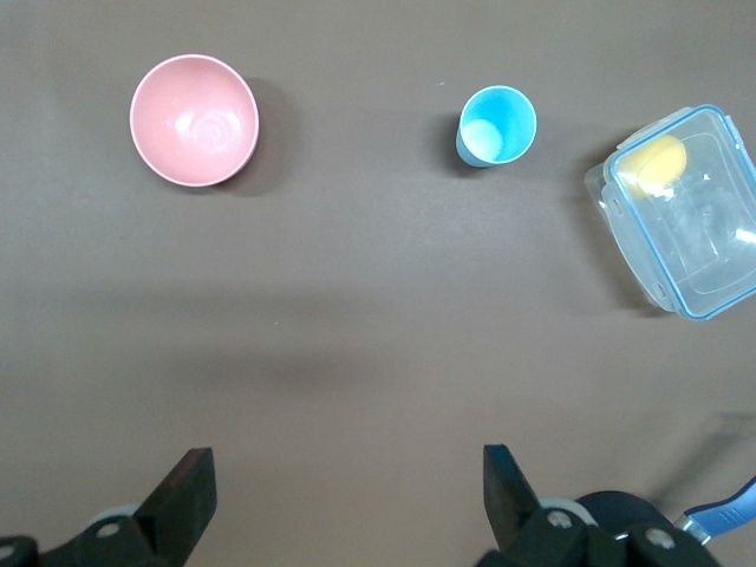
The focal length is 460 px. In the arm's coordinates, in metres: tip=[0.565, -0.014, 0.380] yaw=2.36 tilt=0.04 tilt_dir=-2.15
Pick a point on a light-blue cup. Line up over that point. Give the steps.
Light-blue cup: at (497, 121)
Spot straight below the gripper: (371, 312)
Gap right in the image ≈ 0.144 m
Gap up in the image ≈ 0.218 m
Image right, in the arm's axes = (cos(yaw), sin(yaw)) = (cos(2.36), sin(2.36)) = (-0.710, 0.704)
Image up, in the arm's axes = (-sin(yaw), cos(yaw)) = (-0.704, -0.710)
Move = gap right × image right + gap up × image up = 0.144 × (-0.710, 0.704) + 0.218 × (-0.704, -0.710) = (-0.256, -0.053) m
Target = tip + move = (0.565, -0.014) + (-0.256, -0.053) = (0.309, -0.067) m
Distance to move = √((-0.256)² + (-0.053)²) = 0.261 m
Lined up before moving (within 0.02 m)? 0.261 ≥ 0.02, so no
